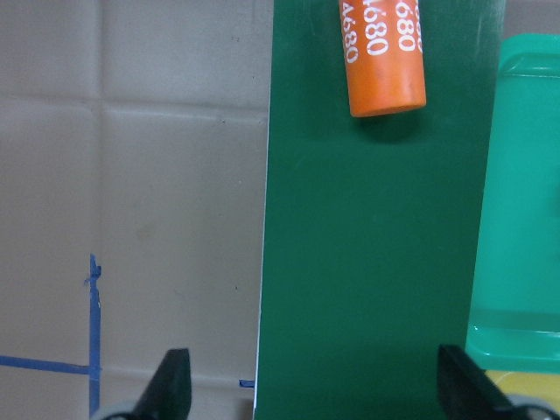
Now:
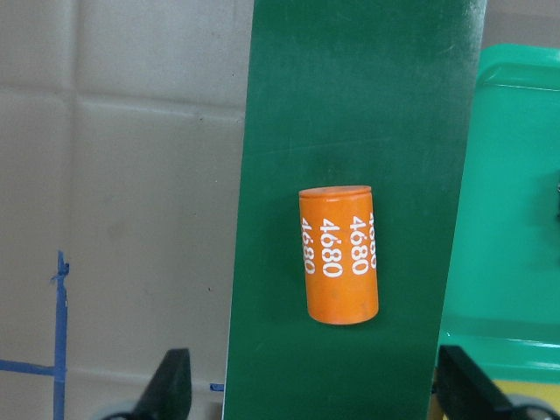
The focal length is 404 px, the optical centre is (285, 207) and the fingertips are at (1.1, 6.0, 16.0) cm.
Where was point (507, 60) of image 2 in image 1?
[529, 50]
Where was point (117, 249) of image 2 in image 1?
[147, 251]
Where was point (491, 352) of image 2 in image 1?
[520, 344]
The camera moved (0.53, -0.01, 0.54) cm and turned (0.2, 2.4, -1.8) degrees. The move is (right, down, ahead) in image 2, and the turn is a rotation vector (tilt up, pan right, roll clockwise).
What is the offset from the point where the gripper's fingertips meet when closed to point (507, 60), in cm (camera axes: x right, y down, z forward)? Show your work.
In image 1: (529, 50)
Lens distortion: small
Without the rotation = (529, 50) rotated by (-0.2, -2.4, 1.8) degrees = (511, 63)
Parallax in x = 511 − 507 = 4 px, too small to triangulate
Depth ≈ 30.0 cm
Right of the camera = (x − centre x) × depth ÷ focal length = (507 − 285) × 30.0 ÷ 404 = 16.5 cm
Down from the camera = (y − centre y) × depth ÷ focal length = (60 − 207) × 30.0 ÷ 404 = -10.9 cm
From the fingertips = (right, down, depth) − fingertips = (16.5, -10.9, 30.0) − (1.1, 6.0, 16.0) = (15.4, -16.9, 14.0) cm
Between the fingers? no
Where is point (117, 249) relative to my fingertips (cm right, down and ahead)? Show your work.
In image 1: (147, 251)
Lens distortion: small
Without the rotation = (147, 251) rotated by (-0.2, -2.4, 1.8) degrees = (126, 248)
Parallax in x = 126 − 117 = 9 px, too small to triangulate
Depth ≈ 35.3 cm
Right of the camera = (x − centre x) × depth ÷ focal length = (117 − 285) × 35.3 ÷ 404 = -14.7 cm
Down from the camera = (y − centre y) × depth ÷ focal length = (249 − 207) × 35.3 ÷ 404 = 3.7 cm
From the fingertips = (right, down, depth) − fingertips = (-14.7, 3.7, 35.3) − (1.1, 6.0, 16.0) = (-15.8, -2.3, 19.3) cm
Between the fingers? no
